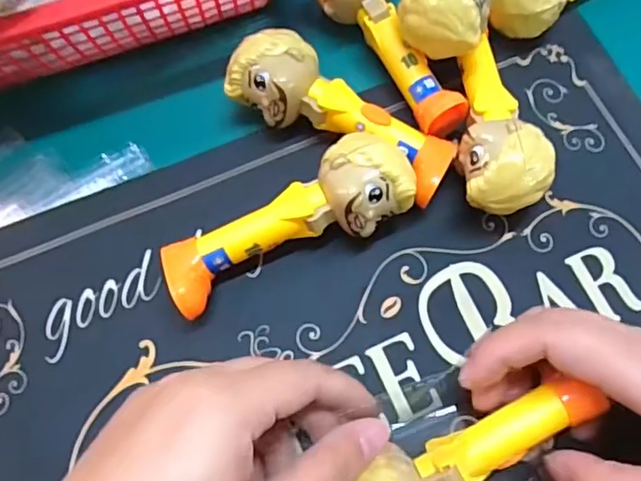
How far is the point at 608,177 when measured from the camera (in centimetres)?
28.4

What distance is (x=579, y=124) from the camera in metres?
0.30

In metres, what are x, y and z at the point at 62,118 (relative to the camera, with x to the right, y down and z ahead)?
(-0.143, -0.068, 0.317)

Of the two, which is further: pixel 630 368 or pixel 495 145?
pixel 495 145

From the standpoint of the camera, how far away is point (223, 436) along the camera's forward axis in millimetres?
177

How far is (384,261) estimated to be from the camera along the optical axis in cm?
27.7

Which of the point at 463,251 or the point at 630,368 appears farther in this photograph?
the point at 463,251

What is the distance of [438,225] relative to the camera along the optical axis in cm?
28.0

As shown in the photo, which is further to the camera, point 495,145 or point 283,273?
point 283,273

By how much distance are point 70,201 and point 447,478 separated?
23.1 cm

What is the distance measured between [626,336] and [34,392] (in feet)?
0.84

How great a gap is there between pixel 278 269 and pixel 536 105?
0.17 metres

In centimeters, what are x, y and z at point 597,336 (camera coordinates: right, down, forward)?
(9.9, 3.5, 19.1)

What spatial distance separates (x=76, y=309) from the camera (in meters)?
0.28

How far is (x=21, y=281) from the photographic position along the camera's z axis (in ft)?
0.93

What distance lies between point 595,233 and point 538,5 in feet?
0.41

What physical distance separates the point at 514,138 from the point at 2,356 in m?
0.26

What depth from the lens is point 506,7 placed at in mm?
286

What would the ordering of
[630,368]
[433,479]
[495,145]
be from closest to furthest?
[630,368]
[433,479]
[495,145]

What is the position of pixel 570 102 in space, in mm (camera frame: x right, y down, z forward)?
(140, -77, 300)

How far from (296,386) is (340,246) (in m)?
0.09

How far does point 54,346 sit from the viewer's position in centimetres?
27.3

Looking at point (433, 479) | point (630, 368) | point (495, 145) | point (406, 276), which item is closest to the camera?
point (630, 368)
